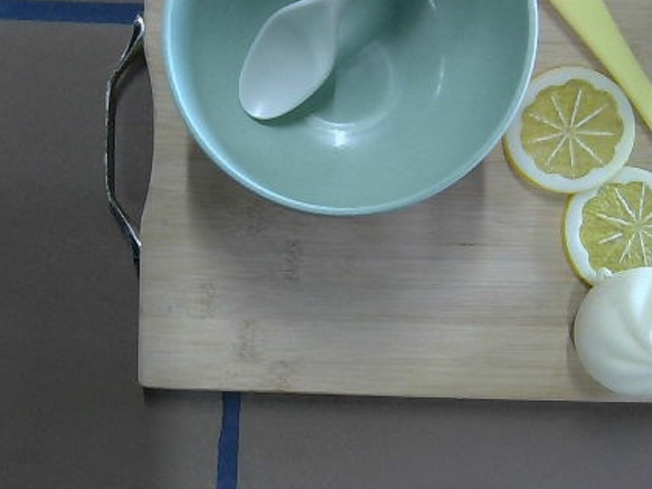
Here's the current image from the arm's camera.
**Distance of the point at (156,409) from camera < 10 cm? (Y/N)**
N

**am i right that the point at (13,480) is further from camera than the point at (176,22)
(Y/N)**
Y

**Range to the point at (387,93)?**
32.1 cm

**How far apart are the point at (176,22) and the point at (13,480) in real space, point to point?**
23.1 cm

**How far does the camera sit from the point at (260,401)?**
34.5 cm

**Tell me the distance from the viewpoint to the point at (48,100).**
34.0 cm

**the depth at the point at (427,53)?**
31.4 cm

